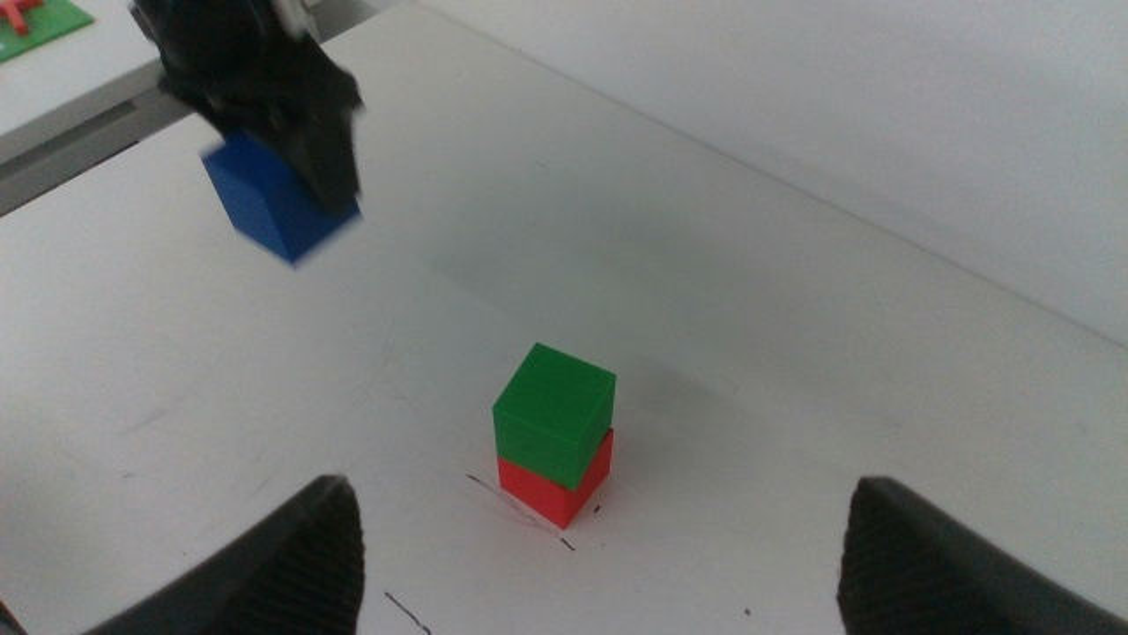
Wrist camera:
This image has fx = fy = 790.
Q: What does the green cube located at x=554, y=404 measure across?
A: about 59 mm
